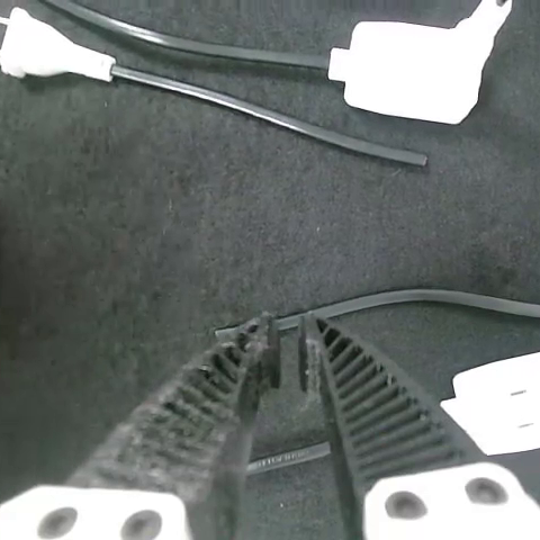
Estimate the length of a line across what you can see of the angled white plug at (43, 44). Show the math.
Physical size ~ 2.1 cm
Opposite edges: (27, 75), (52, 28)
Size in the image = sqrt((52 - 27)**2 + (75 - 28)**2) = 53 px
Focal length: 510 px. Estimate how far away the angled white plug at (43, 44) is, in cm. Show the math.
Depth = focal length * physical size / size in the image = 510 * 2.1 / 53 = 20.2 cm
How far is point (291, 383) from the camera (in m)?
0.20
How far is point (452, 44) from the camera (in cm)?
18.5
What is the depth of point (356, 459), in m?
0.09
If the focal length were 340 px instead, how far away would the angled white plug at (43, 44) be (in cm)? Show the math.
Depth = focal length * physical size / size in the image = 340 * 2.1 / 53 = 13.5 cm
